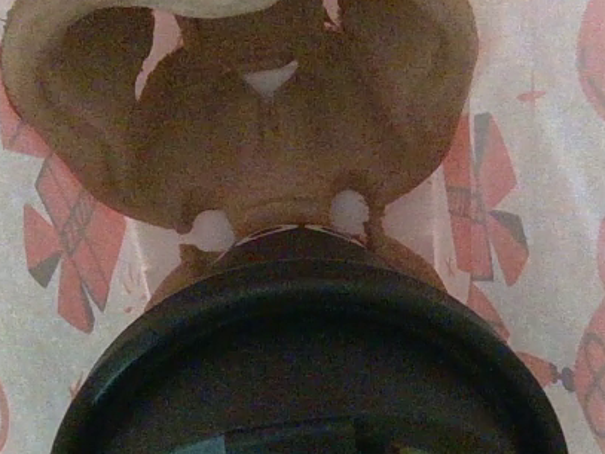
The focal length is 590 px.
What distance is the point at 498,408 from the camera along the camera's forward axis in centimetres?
8.9

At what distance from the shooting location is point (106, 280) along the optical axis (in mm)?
168

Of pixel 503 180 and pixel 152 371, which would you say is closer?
pixel 152 371

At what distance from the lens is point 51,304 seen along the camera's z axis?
13.4 cm

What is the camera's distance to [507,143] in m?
0.14

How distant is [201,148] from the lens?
0.18m

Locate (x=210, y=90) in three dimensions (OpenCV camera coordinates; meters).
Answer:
(-0.028, -0.042, 0.184)

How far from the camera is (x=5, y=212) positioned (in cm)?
11.9

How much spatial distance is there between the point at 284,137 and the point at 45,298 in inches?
3.38

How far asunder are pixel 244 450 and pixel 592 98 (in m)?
0.08

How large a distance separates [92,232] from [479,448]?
0.409 ft

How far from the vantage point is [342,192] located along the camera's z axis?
0.18 m

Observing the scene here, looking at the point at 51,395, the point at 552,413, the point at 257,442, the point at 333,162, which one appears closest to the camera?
the point at 257,442

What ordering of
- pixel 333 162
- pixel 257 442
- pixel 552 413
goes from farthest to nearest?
pixel 333 162 > pixel 552 413 > pixel 257 442

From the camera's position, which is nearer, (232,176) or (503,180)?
(503,180)

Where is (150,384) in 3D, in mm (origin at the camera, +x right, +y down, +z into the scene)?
(-23, 24, 87)

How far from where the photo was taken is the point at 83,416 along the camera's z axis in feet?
0.28

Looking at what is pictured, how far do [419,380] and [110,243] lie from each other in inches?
4.83

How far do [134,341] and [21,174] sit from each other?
0.06m

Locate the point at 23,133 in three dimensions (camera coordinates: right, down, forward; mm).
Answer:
(-62, -21, 131)

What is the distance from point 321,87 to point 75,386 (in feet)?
0.36

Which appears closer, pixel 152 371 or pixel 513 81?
pixel 152 371

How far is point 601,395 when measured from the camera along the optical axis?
0.11m
